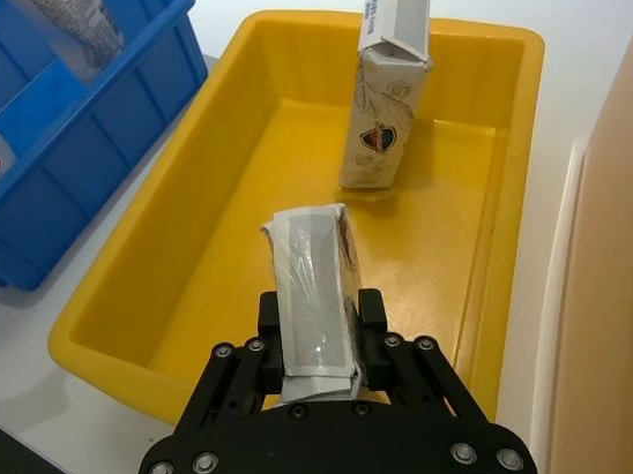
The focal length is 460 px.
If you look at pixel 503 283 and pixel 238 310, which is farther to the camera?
pixel 238 310

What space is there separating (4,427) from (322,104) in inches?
10.55

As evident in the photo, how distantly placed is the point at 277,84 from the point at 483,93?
0.410ft

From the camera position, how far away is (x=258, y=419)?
0.115 m

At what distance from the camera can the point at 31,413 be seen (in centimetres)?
24.8

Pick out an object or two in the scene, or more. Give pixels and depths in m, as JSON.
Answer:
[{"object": "silvery carton", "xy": [312, 279], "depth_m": 0.152}]

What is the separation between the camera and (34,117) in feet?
1.232

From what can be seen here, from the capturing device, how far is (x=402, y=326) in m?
0.233

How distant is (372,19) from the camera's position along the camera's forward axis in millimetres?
184

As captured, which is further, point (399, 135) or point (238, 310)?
point (238, 310)

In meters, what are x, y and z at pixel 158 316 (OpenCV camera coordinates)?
(-0.084, 0.042, 0.239)

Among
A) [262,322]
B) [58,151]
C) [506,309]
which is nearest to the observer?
[262,322]

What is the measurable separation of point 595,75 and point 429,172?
5.50 inches

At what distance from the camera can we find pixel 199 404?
131 millimetres

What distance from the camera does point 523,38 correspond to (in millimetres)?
223

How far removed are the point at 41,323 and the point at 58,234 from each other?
5.7cm

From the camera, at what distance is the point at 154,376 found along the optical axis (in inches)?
6.87

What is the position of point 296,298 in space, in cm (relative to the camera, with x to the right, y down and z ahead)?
(-0.7, 2.0, 15.1)
